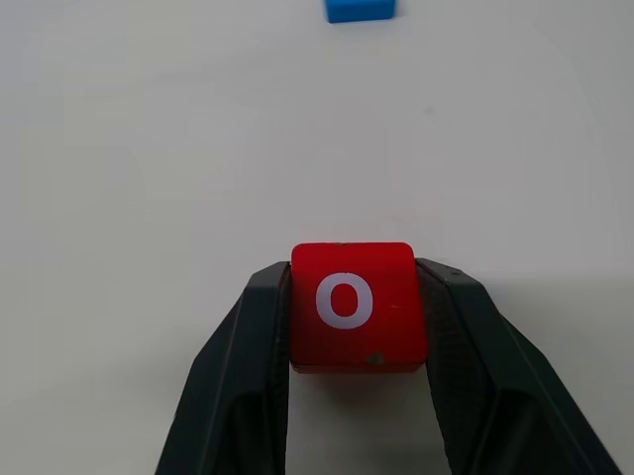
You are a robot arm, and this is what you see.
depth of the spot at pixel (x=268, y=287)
It's 7.7 cm away.
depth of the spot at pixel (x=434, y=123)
It's 14.2 cm away.
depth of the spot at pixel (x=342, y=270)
It's 9.3 cm away.
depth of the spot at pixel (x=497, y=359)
It's 6.2 cm away.
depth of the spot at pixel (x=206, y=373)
It's 6.3 cm away.
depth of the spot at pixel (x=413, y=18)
It's 17.1 cm away.
